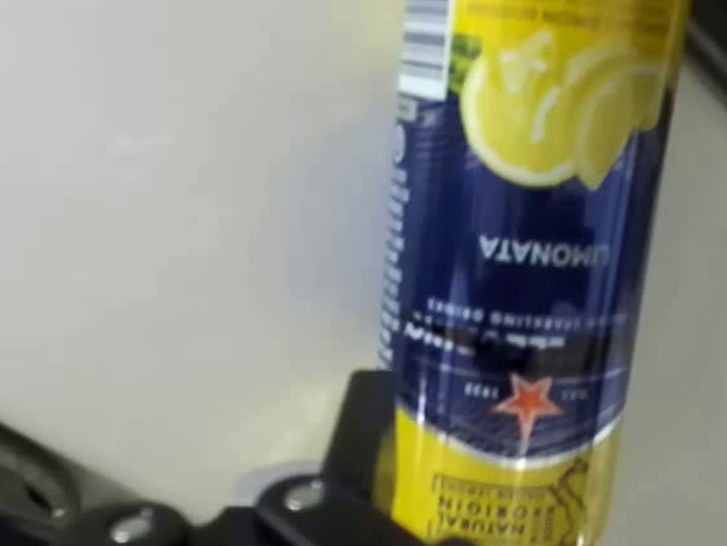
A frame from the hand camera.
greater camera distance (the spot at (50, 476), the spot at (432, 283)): spot at (50, 476)
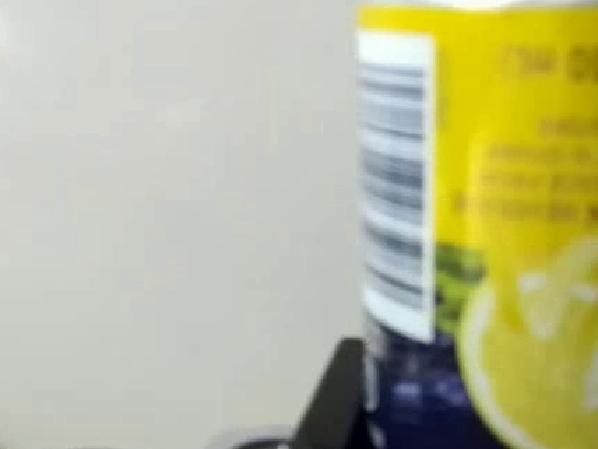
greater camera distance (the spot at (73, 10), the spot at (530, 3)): spot at (73, 10)
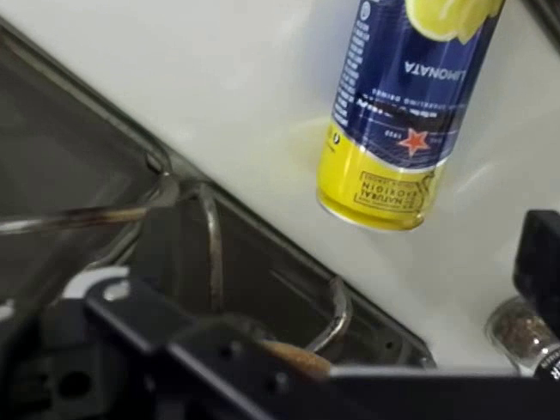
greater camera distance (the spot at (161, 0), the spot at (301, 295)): spot at (301, 295)
